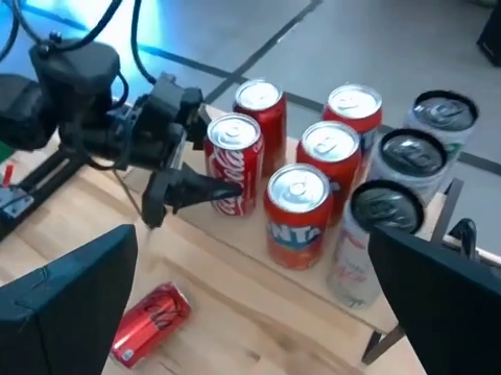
**Side of the red cola can at pixel (328, 147) with respect to the end effector: left or right?**
Right.

**Compute the depth of the red cola can at pixel (328, 147) in camera coordinates.**
Around 34.0 cm.

